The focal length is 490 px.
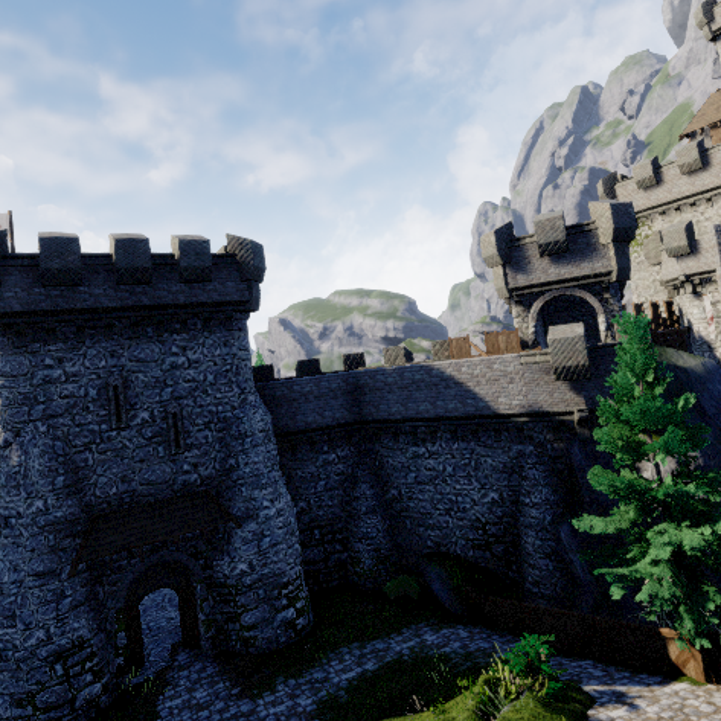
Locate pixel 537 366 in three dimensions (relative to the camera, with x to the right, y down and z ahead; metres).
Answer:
(7.55, 0.18, 21.92)

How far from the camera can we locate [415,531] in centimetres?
2544

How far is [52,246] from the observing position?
55.4ft

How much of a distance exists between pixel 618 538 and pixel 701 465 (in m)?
4.20

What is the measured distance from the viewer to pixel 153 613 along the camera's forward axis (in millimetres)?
24148

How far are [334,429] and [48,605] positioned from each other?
545 inches

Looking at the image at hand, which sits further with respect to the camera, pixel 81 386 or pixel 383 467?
pixel 383 467

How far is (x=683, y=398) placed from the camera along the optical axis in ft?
52.1

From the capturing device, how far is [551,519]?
21.7 meters

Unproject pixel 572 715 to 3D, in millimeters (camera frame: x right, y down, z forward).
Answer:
(4840, 8184, 12491)

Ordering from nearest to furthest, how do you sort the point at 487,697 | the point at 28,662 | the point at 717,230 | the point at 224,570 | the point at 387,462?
the point at 487,697, the point at 28,662, the point at 224,570, the point at 387,462, the point at 717,230

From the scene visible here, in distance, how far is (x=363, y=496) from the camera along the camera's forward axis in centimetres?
2558

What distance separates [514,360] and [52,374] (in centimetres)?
1896

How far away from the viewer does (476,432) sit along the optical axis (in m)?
23.6

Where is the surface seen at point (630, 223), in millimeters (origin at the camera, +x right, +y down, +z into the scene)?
(12579, -6541, 23663)

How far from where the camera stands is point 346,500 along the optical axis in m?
26.0

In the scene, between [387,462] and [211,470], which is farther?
[387,462]

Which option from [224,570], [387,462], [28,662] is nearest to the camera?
[28,662]

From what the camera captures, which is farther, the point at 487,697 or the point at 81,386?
the point at 81,386

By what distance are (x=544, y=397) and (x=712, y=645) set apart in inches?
376

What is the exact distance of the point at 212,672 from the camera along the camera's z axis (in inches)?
751

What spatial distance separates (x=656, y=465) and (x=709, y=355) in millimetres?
22286

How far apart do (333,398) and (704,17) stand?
4901 cm
